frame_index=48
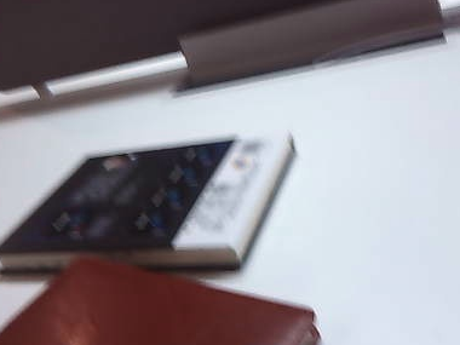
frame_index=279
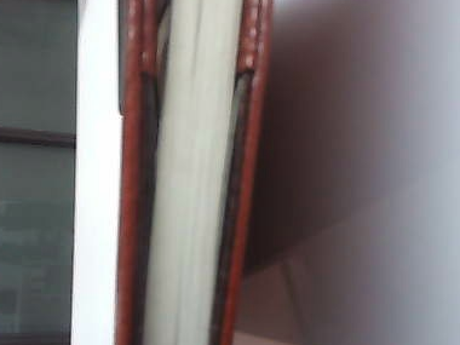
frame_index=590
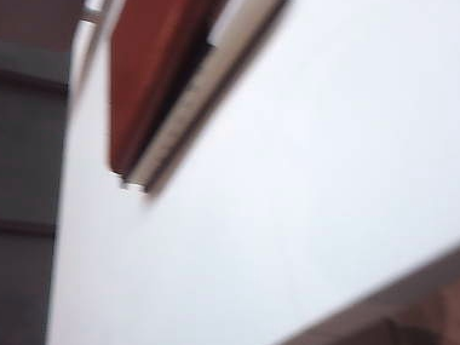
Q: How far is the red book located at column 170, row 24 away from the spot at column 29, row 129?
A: Roughly 3319 millimeters
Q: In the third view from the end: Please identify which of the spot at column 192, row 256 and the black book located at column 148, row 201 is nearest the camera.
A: The spot at column 192, row 256
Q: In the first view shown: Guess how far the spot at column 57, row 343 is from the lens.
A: Roughly 360 millimeters
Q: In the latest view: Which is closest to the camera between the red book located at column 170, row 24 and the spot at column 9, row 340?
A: The red book located at column 170, row 24
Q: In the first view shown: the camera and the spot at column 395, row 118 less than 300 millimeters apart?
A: No
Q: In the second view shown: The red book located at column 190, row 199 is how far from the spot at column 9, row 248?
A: Roughly 2927 millimeters
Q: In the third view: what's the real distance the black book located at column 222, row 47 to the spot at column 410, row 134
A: Roughly 159 millimeters
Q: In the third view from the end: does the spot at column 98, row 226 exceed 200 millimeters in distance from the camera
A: Yes
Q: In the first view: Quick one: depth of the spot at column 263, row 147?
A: Roughly 511 millimeters
